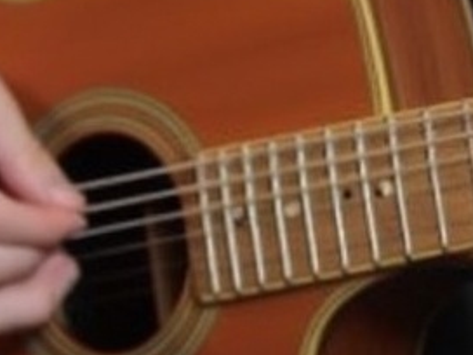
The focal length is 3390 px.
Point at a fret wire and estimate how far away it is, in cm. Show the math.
Pixel: (280, 211)
Edges: (272, 141), (289, 281)
Span in the image = √((289 − 272)² + (281 − 141)²) = 141 px
Real span ≈ 6.1 cm
Distance = focal length × real span ÷ span in the image = 3390 × 6.1 ÷ 141 = 146.7 cm
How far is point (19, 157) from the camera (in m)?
1.520
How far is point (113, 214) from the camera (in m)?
1.543
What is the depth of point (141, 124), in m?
1.520
